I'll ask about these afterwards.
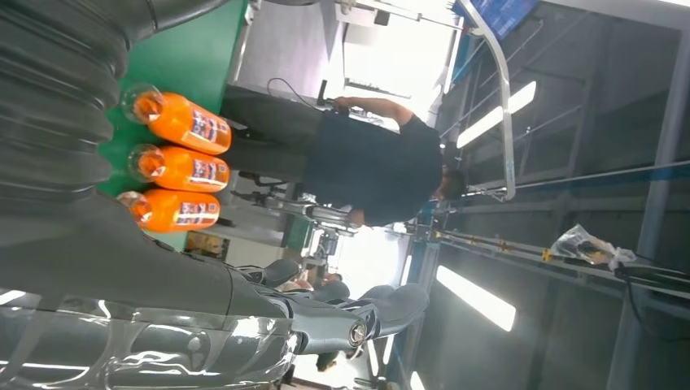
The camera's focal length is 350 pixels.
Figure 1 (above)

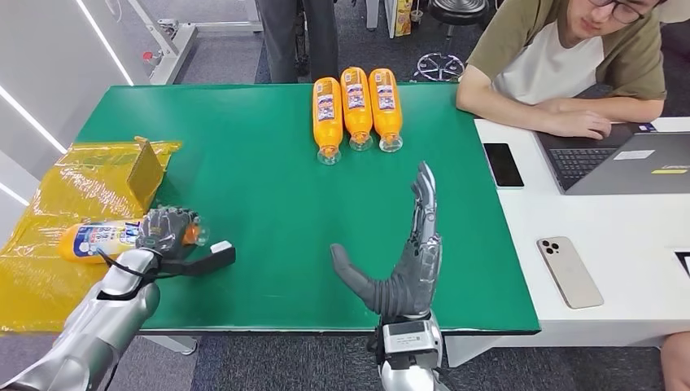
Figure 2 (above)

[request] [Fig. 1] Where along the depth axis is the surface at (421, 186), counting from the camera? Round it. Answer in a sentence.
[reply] The surface at (421, 186) sits about 1.5 m away.
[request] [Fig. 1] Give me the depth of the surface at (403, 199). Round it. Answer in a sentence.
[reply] The camera is 1.5 m from the surface at (403, 199).
